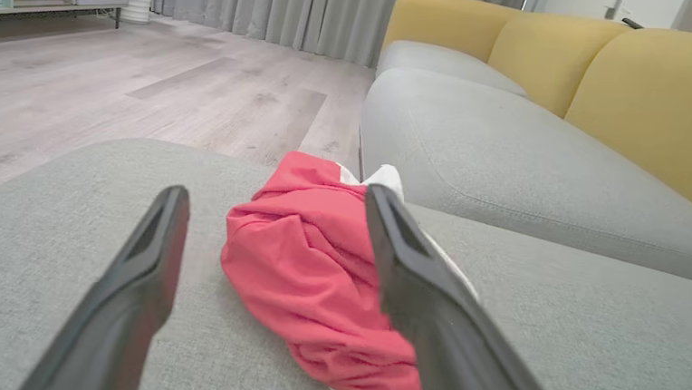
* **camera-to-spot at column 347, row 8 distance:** 11 feet
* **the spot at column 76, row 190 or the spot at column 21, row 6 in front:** the spot at column 76, row 190
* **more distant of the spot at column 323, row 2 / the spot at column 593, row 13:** the spot at column 323, row 2
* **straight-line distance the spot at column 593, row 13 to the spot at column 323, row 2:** 6 feet
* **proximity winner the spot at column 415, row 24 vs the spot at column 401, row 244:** the spot at column 401, row 244
